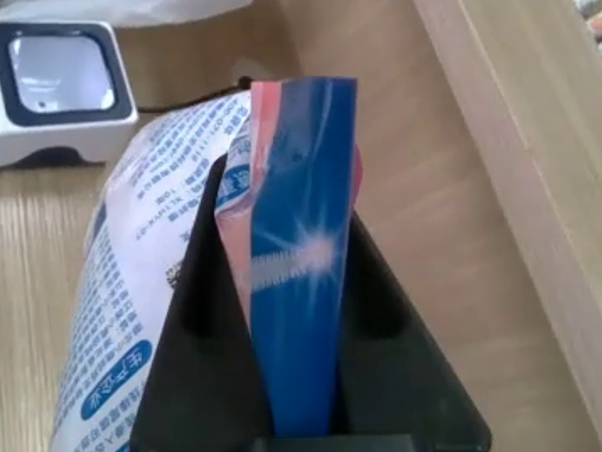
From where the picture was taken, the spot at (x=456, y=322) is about 402 millimetres away.
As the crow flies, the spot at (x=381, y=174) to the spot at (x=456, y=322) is 130 millimetres.
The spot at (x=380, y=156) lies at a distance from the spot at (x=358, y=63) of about 85 millimetres.
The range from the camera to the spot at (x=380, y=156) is 461 millimetres.
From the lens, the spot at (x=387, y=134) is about 453 millimetres away.
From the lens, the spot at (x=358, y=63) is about 477 millimetres away.
